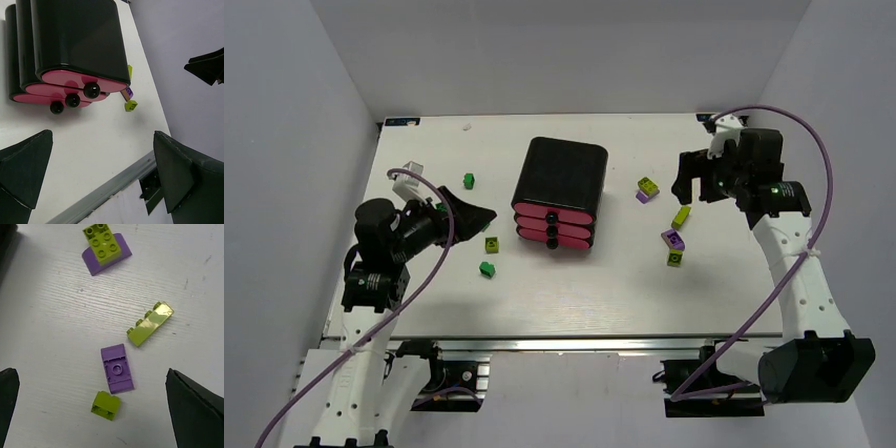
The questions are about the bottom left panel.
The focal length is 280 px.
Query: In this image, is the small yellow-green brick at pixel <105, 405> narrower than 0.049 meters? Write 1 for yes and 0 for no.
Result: 1
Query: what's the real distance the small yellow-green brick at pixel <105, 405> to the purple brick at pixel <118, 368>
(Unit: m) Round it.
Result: 0.05 meters
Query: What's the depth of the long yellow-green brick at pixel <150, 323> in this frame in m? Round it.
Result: 0.35 meters
